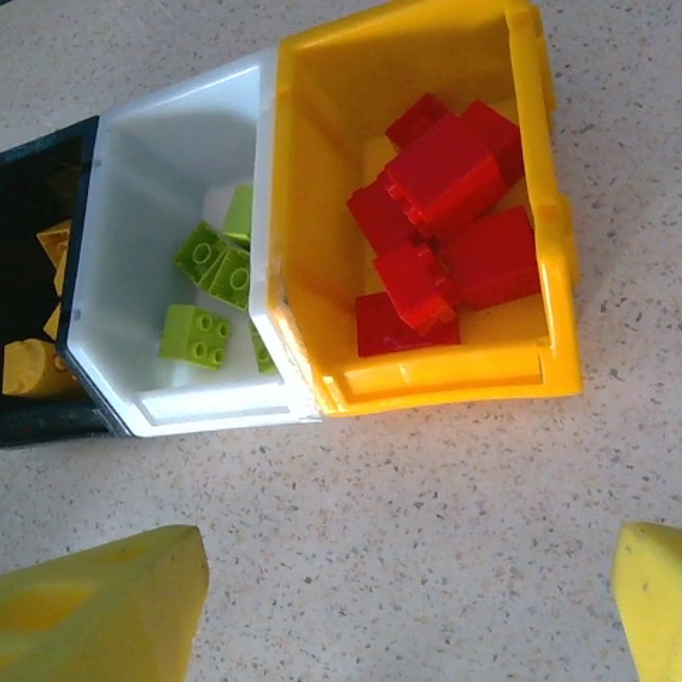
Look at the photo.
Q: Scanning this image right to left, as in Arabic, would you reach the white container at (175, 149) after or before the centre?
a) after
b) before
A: a)
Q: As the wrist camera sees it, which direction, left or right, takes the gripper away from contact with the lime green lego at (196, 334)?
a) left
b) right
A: b)
